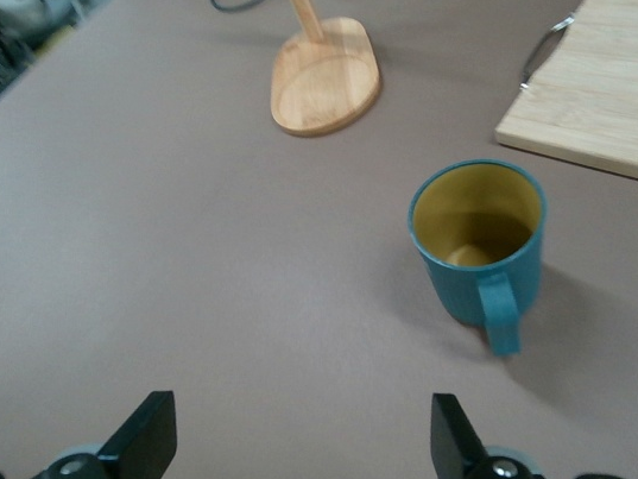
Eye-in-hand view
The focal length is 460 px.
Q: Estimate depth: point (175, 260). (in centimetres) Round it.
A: Depth: 50 cm.
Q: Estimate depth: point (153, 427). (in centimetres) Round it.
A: Depth: 13 cm.
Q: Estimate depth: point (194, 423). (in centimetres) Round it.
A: Depth: 38 cm.
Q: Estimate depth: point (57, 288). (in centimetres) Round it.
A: Depth: 55 cm.
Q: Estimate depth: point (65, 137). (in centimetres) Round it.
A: Depth: 76 cm.
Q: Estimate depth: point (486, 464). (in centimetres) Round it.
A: Depth: 11 cm.
